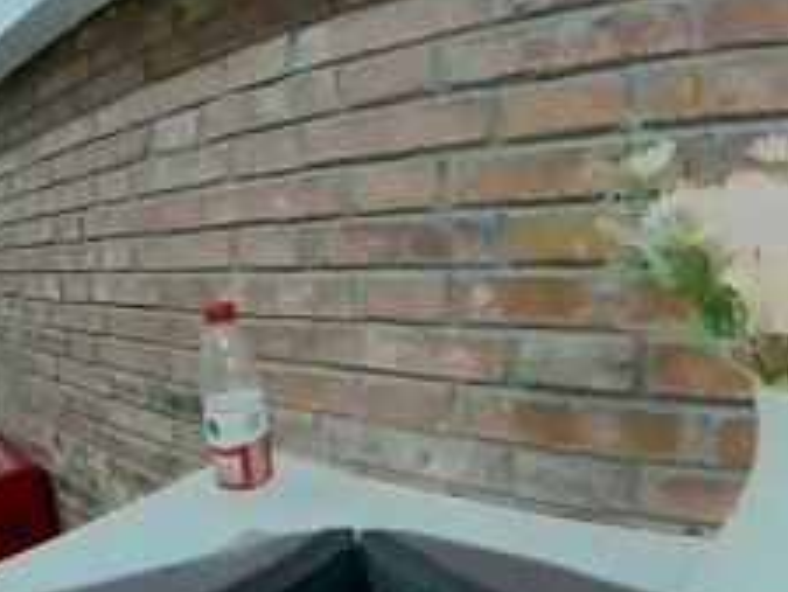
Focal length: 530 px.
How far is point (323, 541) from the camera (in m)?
0.101
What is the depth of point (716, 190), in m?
0.244
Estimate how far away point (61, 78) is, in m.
0.905
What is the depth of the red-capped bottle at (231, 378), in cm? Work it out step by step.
Real size ≈ 19.0 cm
Endpoints: (223, 302), (244, 490)
Size in the image = √((244 − 223)² + (490 − 302)²) = 189 px
Depth = focal length × real size / size in the image = 530 × 19.0 / 189 = 53.3 cm
